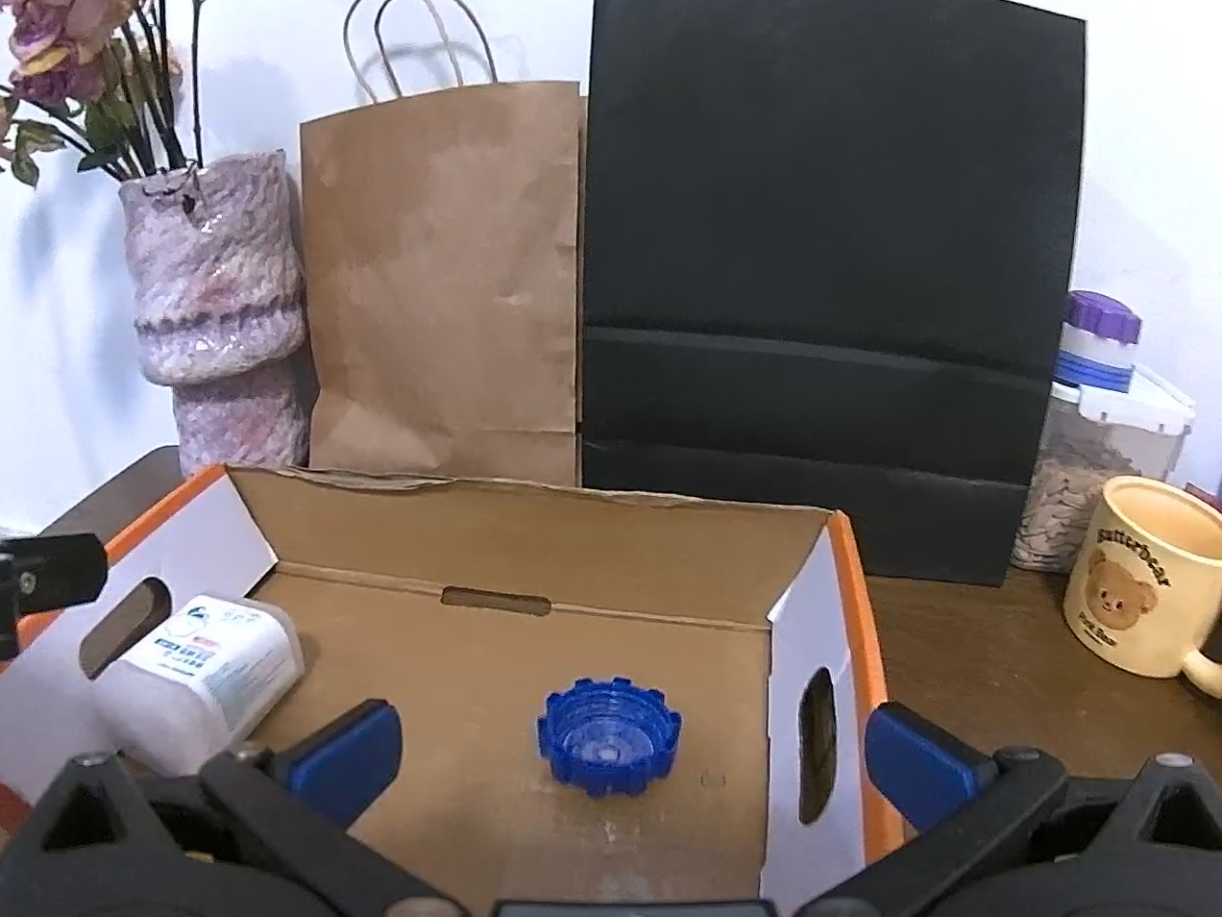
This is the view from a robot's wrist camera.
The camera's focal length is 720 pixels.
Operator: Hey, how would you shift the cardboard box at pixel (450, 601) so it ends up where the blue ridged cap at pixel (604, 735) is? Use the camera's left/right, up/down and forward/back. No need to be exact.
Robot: right 3 inches, down 2 inches, back 4 inches
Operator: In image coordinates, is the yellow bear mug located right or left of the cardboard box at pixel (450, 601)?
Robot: right
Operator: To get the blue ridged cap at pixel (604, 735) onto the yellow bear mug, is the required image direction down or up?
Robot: up
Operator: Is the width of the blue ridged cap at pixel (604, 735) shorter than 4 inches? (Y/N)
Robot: Y
